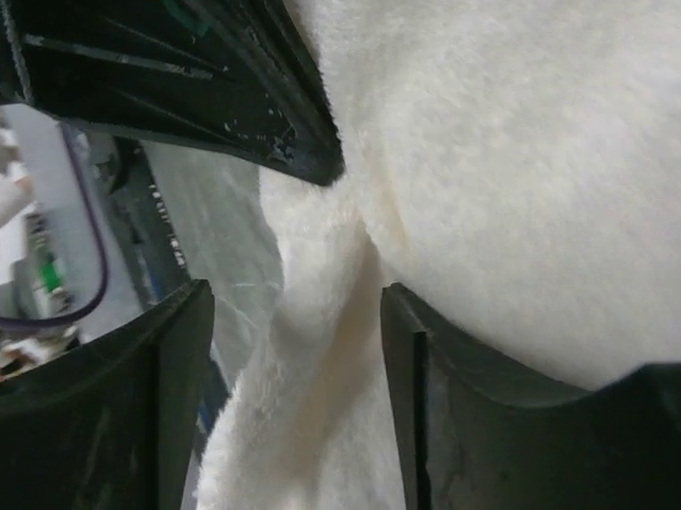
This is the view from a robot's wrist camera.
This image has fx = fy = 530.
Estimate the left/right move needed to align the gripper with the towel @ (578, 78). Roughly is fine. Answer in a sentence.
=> The TCP must translate sideways to align with the towel @ (578, 78), by 5cm to the right.
